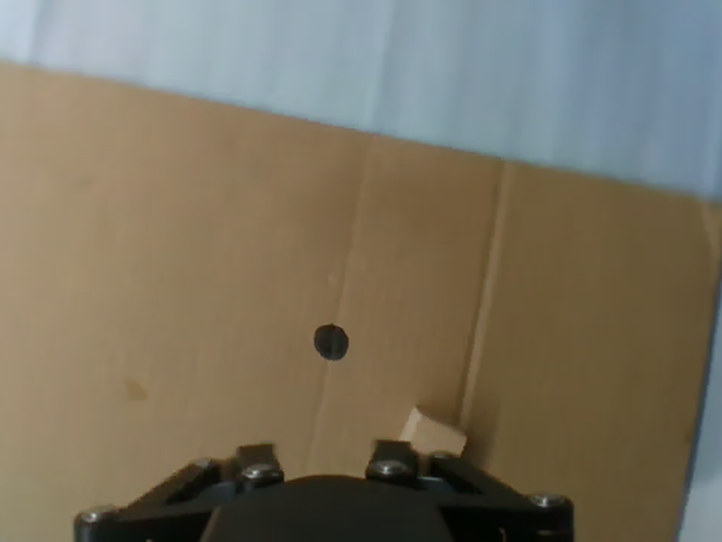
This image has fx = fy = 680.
The distance between the lens and the spot at column 169, row 110 is 16 in.
As the crow flies, the spot at column 169, row 110 to the spot at column 396, row 334 is 8 in.
Looking through the camera, the block near column 430, row 434 is about 16 in away.
The picture puts the spot at column 396, row 334 at a depth of 17 in.
The distance of the block near column 430, row 434 from the spot at column 569, row 97 is about 9 in.
